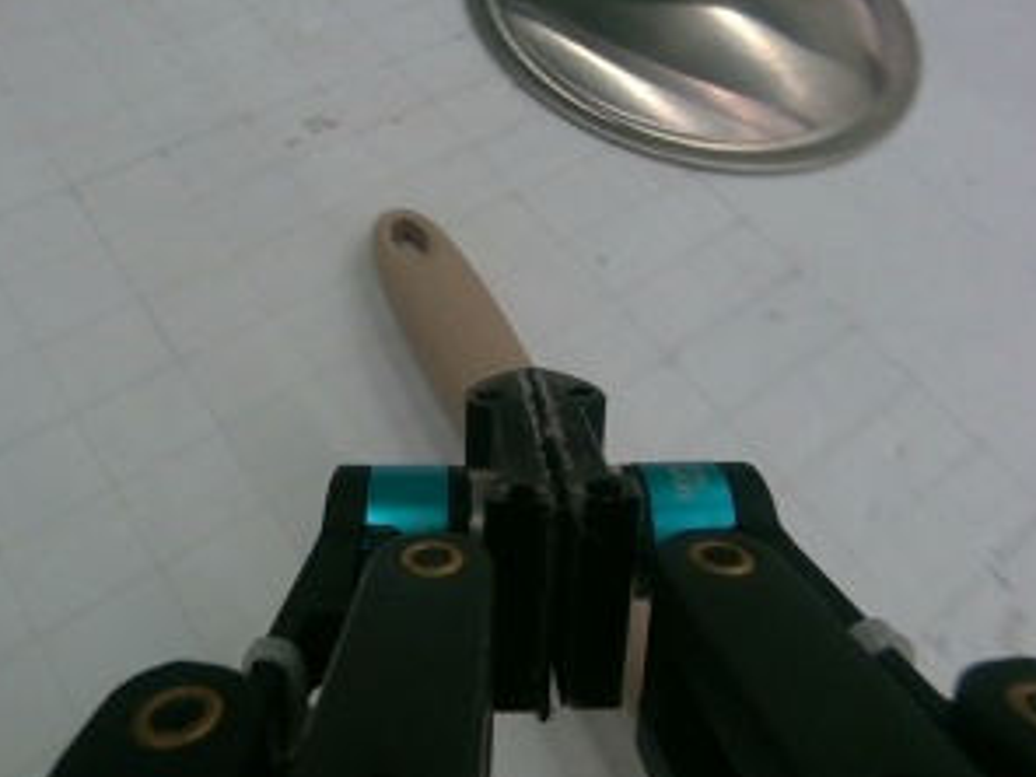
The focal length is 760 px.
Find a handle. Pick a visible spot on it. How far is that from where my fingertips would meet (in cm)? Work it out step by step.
Where the fingertips would meet: pixel (507, 453), depth ~ 11.2 cm
Handle: pixel (456, 327), depth ~ 16.7 cm
Ahead = object depth - fingertip depth = 16.7 - 11.2 = 5.5 cm
Right of the fingertips ~ -0.7 cm
Down from the fingertips ~ -2.4 cm
Straight-line distance = sqrt(ahead**2 + right**2 + down**2) = sqrt(5.5**2 + (-0.7)**2 + (-2.4)**2) = 6.0 cm
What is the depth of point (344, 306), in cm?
17.8
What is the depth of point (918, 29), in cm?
25.2
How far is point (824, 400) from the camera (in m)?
0.178
